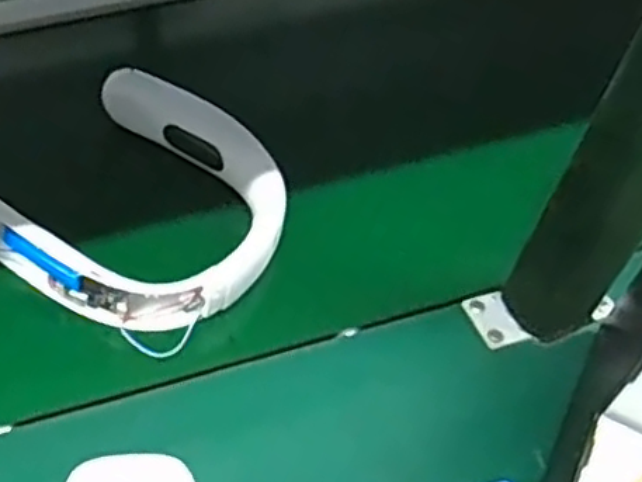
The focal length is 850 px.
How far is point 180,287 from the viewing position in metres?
0.558

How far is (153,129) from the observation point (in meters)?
0.677

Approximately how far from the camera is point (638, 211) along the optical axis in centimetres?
51.0

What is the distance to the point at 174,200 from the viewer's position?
2.391 ft

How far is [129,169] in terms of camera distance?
2.378ft

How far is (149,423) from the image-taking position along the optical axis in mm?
532

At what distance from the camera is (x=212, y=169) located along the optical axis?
2.190ft

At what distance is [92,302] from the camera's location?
564 millimetres

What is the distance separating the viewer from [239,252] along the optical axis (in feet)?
1.921
